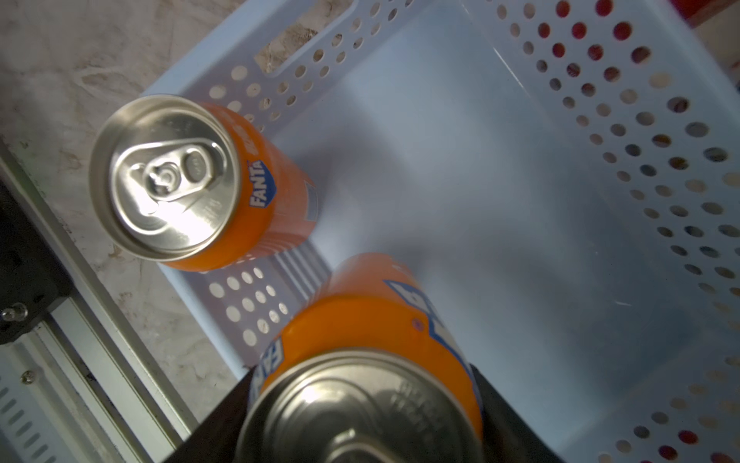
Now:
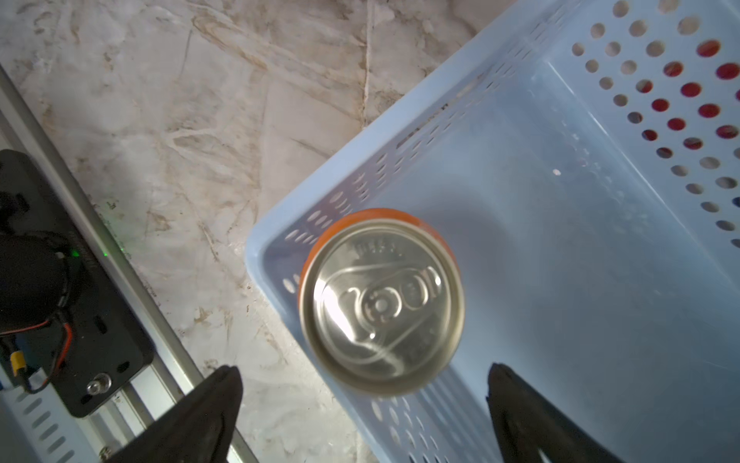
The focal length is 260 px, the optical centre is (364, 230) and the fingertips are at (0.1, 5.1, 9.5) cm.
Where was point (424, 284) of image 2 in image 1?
[206, 159]
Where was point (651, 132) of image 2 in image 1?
[542, 62]
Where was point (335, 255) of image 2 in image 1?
[128, 133]
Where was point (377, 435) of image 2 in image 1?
[210, 319]
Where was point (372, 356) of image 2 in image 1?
[163, 226]
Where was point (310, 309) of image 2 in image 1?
[104, 184]
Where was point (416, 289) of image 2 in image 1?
[199, 164]
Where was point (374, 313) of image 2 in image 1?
[159, 186]
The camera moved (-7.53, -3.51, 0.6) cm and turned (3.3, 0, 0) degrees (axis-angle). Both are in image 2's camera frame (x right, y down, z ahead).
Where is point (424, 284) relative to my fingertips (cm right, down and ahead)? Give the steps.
Match in image 1: (206, 159)
Lens distortion: small
Corrected for the turn = (206, 159) rotated by (-3.3, 0, 0) degrees = (208, 175)
Disparity in x = 208 - 424 = -216 px
Pixels from centre = 208 - 364 = -156 px
Depth = (focal length * move right - pixels from centre * move ahead) / disparity = (260 * (-7.53) - (-156) * 0.6) / (-216) = (-1957.8 - (-93.6)) / (-216) = -1864.2 / (-216) = 8.6 cm
Right of the camera = (x - centre x) * depth / focal length = (424 - 364) * 8.6 / 260 = 2.0 cm
Down from the camera = (y - centre y) * depth / focal length = (284 - 230) * 8.6 / 260 = 1.8 cm
Offset = (right, down, depth) - fingertips = (2.0, 1.8, 8.6) - (0.1, 5.1, 9.5) = (1.9, -3.3, -0.9) cm
Would closing now pinch that exact spot? no
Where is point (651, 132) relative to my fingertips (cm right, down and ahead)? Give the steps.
Match in image 1: (542, 62)
Lens distortion: small
Corrected for the turn = (542, 62) rotated by (-3.3, 0, 0) degrees = (536, 82)
Disparity in x = 536 - 651 = -115 px
Pixels from centre = 536 - 364 = 172 px
Depth = (focal length * move right - pixels from centre * move ahead) / disparity = (260 * (-7.53) - 172 * 0.6) / (-115) = (-1957.8 - 103.2) / (-115) = -2061 / (-115) = 17.9 cm
Right of the camera ≈ 19.8 cm
Down from the camera ≈ -6.3 cm
Offset = (right, down, depth) - fingertips = (19.8, -6.3, 17.9) - (0.1, 5.1, 9.5) = (19.7, -11.4, 8.4) cm
Would closing now pinch that exact spot? no
